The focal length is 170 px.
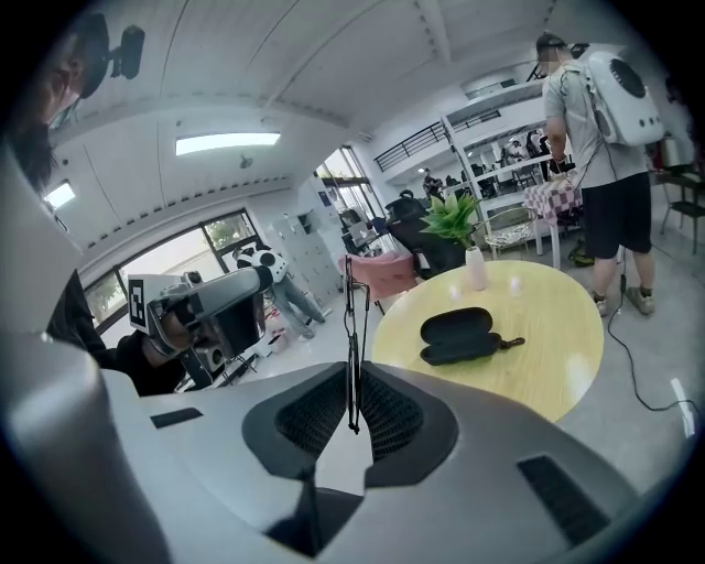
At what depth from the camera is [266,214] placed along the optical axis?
10.189 feet

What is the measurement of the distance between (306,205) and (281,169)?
1159 mm

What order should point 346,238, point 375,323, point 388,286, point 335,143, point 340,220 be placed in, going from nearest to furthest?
point 388,286, point 375,323, point 335,143, point 346,238, point 340,220

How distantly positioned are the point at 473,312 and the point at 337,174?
6.328m

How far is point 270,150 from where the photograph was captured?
2.142 meters

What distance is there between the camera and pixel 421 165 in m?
6.485

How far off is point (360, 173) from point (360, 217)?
3028 millimetres

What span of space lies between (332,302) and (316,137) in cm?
307.7

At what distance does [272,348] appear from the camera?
7.604ft

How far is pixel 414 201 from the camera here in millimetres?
1162

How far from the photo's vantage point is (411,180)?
7601mm

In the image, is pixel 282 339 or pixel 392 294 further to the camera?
pixel 282 339

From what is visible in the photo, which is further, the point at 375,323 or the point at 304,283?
the point at 304,283

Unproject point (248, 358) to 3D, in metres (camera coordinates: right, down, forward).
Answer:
(-1.723, 1.249, 2.306)

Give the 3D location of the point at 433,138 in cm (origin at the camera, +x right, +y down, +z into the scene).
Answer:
(333.1, -606.9, 536.5)

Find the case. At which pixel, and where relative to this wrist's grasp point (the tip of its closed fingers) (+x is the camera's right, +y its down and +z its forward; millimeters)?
(464, 333), offset (254, 63, 221)

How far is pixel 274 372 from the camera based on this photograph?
1900 millimetres

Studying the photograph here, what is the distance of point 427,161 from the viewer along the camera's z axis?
20.095ft
